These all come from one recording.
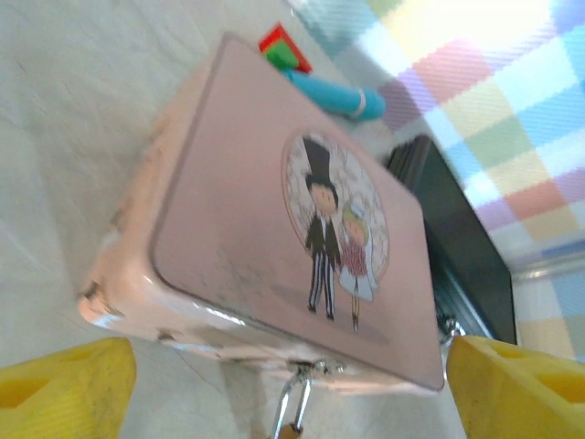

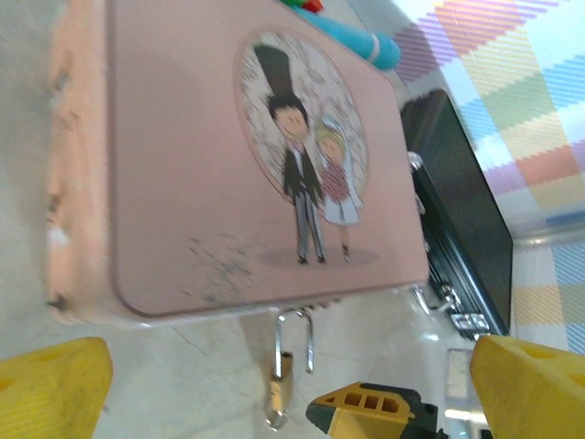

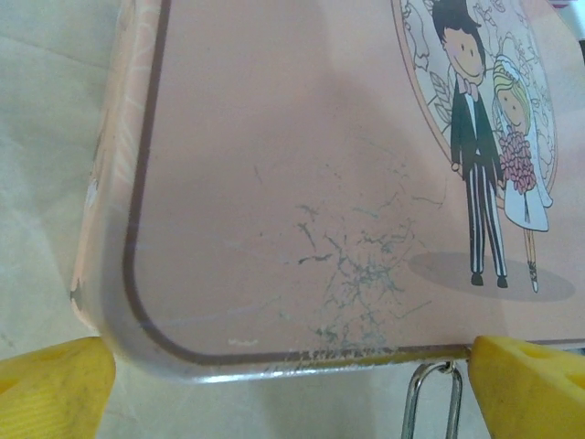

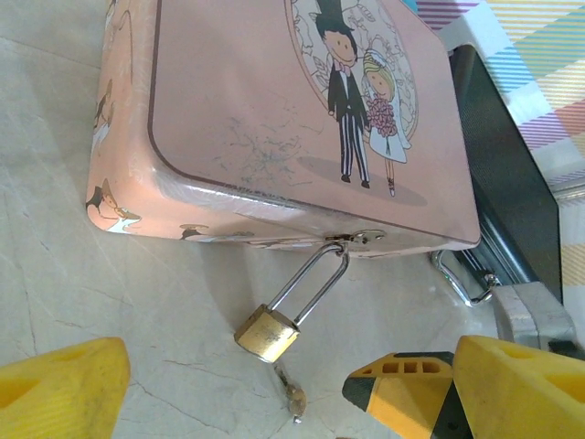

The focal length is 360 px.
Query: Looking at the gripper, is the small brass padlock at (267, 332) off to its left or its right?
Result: left
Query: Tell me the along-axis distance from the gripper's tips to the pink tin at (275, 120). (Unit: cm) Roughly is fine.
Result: 8
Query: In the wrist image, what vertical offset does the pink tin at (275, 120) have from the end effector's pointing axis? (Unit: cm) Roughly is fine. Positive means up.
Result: 4
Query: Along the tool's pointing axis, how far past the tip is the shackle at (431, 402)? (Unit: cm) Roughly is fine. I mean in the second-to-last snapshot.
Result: 7
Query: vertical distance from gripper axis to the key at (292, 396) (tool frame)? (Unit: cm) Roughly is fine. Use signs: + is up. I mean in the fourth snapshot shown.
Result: -13
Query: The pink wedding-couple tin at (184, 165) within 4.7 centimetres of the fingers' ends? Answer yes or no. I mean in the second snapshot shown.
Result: no
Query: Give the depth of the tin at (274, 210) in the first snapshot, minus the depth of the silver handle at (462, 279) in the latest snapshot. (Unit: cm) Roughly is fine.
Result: -21
